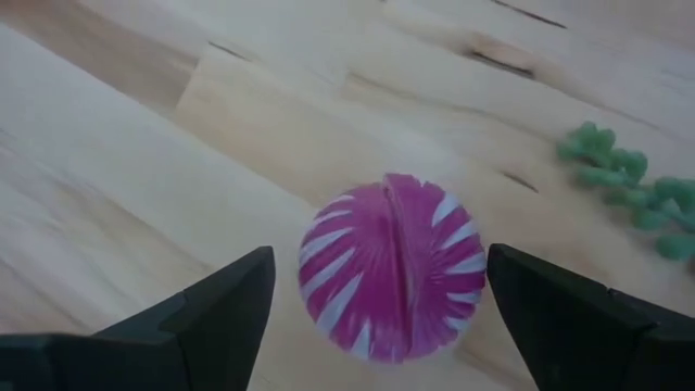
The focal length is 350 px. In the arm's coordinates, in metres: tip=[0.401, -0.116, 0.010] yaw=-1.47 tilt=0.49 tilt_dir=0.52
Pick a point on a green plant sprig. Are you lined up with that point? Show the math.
Green plant sprig: at (629, 178)
Going straight down, the gripper lands at: (383, 257)
Gap right in the picture ≈ 0.078 m
Gap up in the picture ≈ 0.025 m
Picture right, in the arm's axes = (cos(yaw), sin(yaw)) = (cos(-1.47), sin(-1.47)) = (0.101, -0.995)
Picture up, in the arm's axes = (-sin(yaw), cos(yaw)) = (0.995, 0.101)
Move = gap right × picture right + gap up × picture up = 0.078 × (0.101, -0.995) + 0.025 × (0.995, 0.101) = (0.033, -0.075) m
Goal = tip + move = (0.401, -0.116) + (0.033, -0.075) = (0.434, -0.191) m
Distance to move = √(0.033² + (-0.075)²) = 0.082 m
Lined up (within 0.02 m)? 0.082 ≥ 0.02, so no
